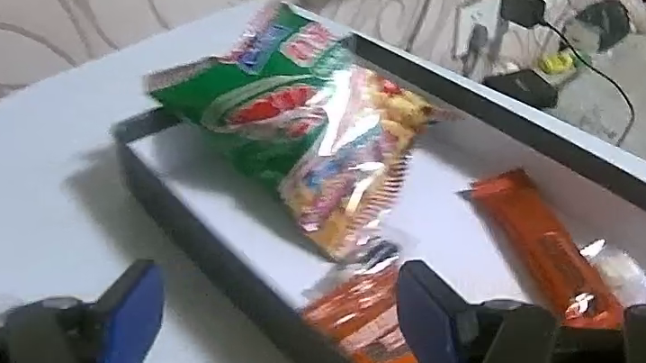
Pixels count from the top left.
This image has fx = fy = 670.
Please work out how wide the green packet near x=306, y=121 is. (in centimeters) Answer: Approximately 10.9 cm.
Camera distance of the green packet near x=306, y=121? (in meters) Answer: The depth is 0.318 m.
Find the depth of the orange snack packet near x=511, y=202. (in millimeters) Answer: Depth: 321 mm.
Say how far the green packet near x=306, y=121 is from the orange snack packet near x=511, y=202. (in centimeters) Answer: Just about 11.2 cm.
